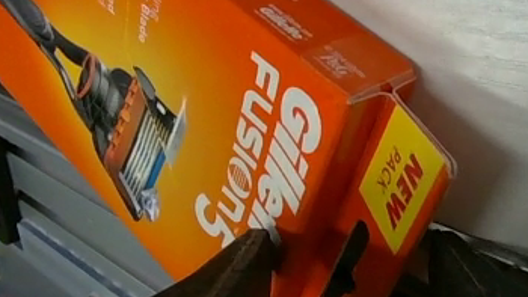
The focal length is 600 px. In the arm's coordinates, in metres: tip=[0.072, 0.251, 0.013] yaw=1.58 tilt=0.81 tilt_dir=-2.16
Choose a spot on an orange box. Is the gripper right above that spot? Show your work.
Orange box: at (222, 104)
Where the gripper would land: (339, 234)
Gap right in the image: about -0.025 m
Gap up in the image: about 0.032 m
Image right, in the arm's axes = (cos(yaw), sin(yaw)) = (cos(1.58), sin(1.58)) = (-0.009, 1.000)
Image up, in the arm's axes = (-sin(yaw), cos(yaw)) = (-1.000, -0.009)
Move = gap right * image right + gap up * image up = -0.025 * (-0.009, 1.000) + 0.032 * (-1.000, -0.009) = (-0.032, -0.025) m
New position = tip + move = (0.072, 0.251) + (-0.032, -0.025) = (0.040, 0.226) m
Distance to move = sqrt((-0.032)^2 + (-0.025)^2) = 0.041 m
Lined up (within 0.02 m)? 0.041 >= 0.02, so no
